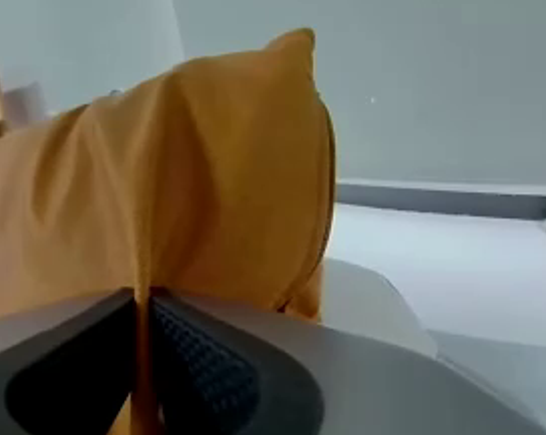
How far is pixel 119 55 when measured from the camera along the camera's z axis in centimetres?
70.2

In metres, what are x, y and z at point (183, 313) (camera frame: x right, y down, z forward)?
(-0.025, 0.029, 0.089)

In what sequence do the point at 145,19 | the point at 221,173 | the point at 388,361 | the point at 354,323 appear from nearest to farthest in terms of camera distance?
the point at 388,361 < the point at 221,173 < the point at 354,323 < the point at 145,19

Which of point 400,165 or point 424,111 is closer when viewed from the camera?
point 424,111

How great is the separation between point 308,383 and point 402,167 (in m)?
0.54

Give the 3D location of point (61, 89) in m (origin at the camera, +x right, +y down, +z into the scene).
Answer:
(-0.790, -0.475, 0.888)

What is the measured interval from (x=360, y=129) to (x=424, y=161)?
0.12 metres

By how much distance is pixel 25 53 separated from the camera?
0.86 metres

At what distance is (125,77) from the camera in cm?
74.3

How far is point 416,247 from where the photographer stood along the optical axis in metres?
0.59

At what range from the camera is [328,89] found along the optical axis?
1.701ft

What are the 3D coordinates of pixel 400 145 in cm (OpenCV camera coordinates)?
(21.9, -11.2, 52.7)

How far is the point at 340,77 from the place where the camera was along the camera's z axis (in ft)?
1.64

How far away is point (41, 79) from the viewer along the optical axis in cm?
90.7

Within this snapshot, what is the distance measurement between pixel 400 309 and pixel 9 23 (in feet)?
5.36

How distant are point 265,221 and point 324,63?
0.46 metres

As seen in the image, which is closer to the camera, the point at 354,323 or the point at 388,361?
the point at 388,361

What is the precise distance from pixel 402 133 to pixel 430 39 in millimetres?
154

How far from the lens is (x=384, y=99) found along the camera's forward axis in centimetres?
49.5

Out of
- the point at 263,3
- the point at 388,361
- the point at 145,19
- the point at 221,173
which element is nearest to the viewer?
the point at 388,361

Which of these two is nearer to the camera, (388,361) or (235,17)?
(388,361)

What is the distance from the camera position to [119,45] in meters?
0.68

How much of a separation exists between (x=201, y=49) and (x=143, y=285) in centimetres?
59.6
